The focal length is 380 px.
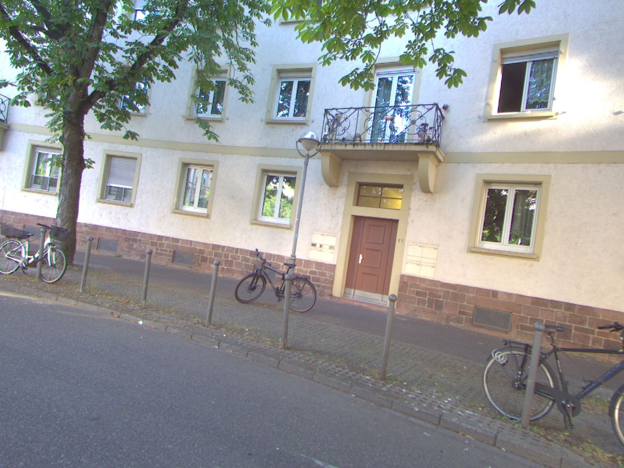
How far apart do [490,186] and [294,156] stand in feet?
18.0

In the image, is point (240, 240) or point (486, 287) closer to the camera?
point (486, 287)

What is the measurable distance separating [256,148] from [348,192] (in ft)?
11.0

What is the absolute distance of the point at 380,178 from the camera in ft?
33.6

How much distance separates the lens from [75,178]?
9832 millimetres

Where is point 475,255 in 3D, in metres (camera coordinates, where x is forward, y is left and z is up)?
(8.84, -3.81, -0.47)

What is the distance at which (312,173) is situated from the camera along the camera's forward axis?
11154mm

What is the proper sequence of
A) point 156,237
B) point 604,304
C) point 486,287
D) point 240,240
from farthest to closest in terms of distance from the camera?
point 156,237
point 240,240
point 486,287
point 604,304

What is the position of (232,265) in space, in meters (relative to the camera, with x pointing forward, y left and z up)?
(11.96, 2.45, -0.92)

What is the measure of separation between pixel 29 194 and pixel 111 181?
311 cm

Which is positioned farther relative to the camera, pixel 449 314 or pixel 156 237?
pixel 156 237

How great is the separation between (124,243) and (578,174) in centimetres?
1315

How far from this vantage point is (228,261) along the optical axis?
39.5 feet

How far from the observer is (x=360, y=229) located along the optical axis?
34.9 ft

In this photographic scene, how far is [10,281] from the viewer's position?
24.8ft

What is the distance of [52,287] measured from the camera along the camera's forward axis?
7.52 meters

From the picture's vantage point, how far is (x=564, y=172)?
8.04 meters

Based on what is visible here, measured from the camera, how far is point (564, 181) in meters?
8.01

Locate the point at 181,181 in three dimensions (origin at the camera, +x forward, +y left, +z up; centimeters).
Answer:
(1300, 432, 166)

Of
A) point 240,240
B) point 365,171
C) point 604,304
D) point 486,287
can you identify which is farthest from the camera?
point 240,240

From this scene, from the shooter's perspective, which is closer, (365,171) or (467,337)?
(467,337)

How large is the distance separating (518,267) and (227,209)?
8.33m

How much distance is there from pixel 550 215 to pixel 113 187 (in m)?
13.4
